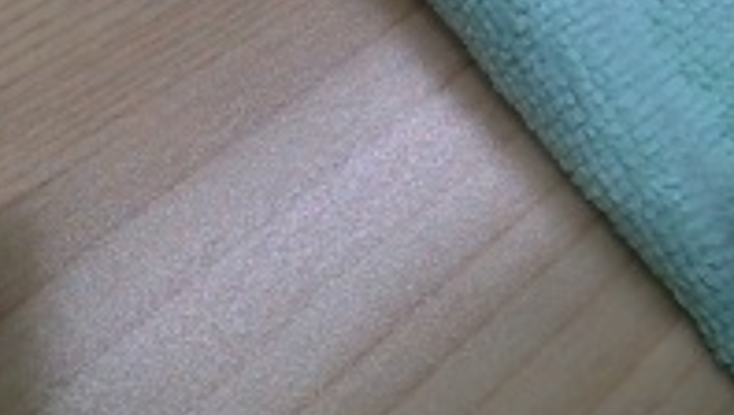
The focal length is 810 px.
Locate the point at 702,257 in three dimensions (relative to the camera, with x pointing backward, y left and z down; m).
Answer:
(-0.089, -0.036, 0.005)

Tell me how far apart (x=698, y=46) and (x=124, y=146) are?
7.2 cm

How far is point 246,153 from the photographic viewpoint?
103mm

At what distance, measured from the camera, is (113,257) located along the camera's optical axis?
0.319 feet

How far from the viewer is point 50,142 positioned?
102mm

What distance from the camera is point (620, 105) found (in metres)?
0.091

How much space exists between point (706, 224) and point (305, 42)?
55 millimetres

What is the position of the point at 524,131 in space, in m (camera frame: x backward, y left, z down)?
(-0.107, -0.020, -0.010)

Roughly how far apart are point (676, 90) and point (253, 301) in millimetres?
55

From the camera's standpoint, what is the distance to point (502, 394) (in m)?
0.096

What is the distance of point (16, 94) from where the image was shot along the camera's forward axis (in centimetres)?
10.3

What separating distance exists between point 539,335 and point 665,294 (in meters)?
0.016

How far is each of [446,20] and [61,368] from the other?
6.6cm

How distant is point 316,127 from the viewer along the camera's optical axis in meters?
0.105

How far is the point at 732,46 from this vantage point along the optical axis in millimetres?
98

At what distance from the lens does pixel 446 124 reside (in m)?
0.107

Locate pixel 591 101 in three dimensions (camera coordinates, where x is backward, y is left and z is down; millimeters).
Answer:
(-92, -25, -12)
